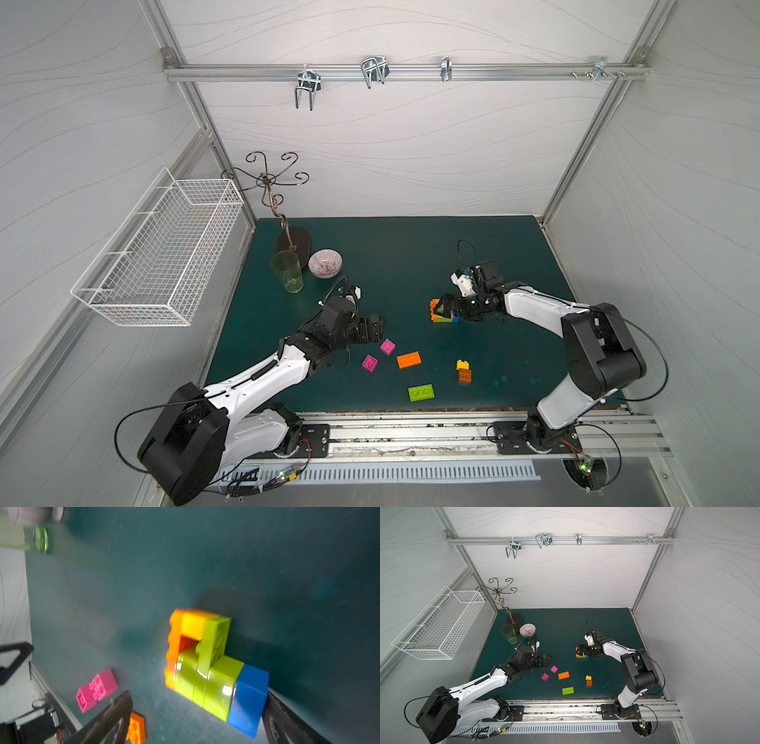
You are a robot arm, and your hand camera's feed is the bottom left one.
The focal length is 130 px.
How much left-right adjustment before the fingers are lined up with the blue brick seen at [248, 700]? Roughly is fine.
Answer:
3 centimetres right
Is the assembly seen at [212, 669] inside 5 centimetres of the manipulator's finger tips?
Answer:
yes
